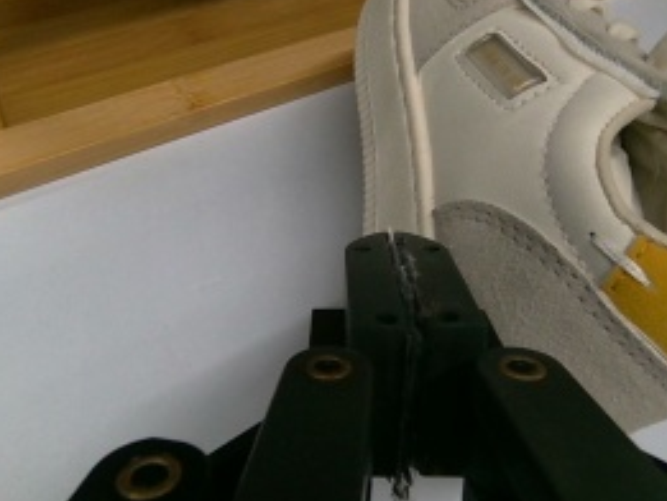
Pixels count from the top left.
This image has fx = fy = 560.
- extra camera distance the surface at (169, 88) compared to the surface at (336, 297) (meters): 0.03
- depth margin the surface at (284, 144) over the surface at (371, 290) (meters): 0.11
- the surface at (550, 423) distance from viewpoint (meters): 0.06
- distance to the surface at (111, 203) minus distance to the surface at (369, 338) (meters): 0.10
